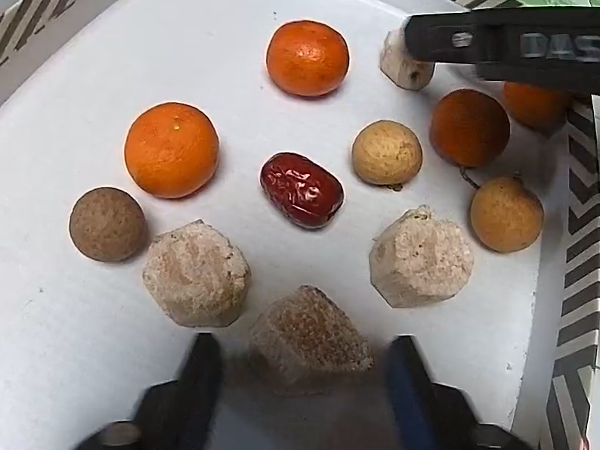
**Question:** What's the camera's distance to the red date located at (301, 189) (millimeters)? Number only.
**Answer:** 143

**Question:** how long is the red date located at (301, 189)
In millimeters, please. Number only.
**Answer:** 27

**Question:** In the real world, how wide is the red date located at (301, 189) (millimeters)? Number only.
**Answer:** 19

**Question:** Please tell me the depth of the brown round fruit located at (108, 226) as seen from the camera. In millimeters, please. Number only.
**Answer:** 124

**Question:** Distance, the brown round fruit located at (108, 226) to the red date located at (301, 189) (millimeters)? Number only.
**Answer:** 59

